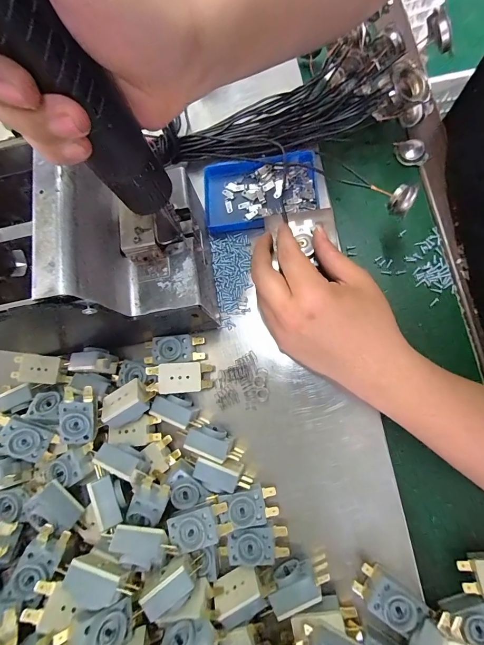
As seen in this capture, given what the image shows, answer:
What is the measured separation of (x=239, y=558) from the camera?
0.243 meters

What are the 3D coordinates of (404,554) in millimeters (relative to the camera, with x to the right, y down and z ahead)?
(130, 187, 247)

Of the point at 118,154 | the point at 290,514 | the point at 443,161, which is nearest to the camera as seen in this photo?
the point at 118,154

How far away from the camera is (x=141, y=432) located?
0.273m

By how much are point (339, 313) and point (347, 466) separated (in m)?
0.139

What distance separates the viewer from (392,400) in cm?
22.9

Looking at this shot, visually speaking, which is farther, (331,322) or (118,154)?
(331,322)

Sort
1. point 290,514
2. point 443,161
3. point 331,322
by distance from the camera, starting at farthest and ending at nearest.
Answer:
1. point 443,161
2. point 290,514
3. point 331,322

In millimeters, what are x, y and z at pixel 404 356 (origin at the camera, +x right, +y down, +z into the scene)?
(117, 25, 221)

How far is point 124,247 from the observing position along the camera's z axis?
0.215 m

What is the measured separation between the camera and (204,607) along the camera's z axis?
0.226 metres

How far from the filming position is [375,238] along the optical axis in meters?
0.321

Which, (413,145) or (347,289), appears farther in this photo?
(413,145)

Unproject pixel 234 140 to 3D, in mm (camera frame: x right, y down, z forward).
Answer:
(-8, -192, 324)

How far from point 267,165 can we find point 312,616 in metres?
0.388

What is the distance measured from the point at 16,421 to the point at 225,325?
0.642ft

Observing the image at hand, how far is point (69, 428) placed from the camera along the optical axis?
0.842 ft

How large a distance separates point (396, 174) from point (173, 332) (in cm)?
29.4

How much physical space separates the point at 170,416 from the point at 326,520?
15.7cm

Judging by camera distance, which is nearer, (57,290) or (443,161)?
(57,290)

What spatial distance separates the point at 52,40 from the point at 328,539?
1.131 feet

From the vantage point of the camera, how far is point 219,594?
0.778 feet

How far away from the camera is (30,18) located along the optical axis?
4.06 inches
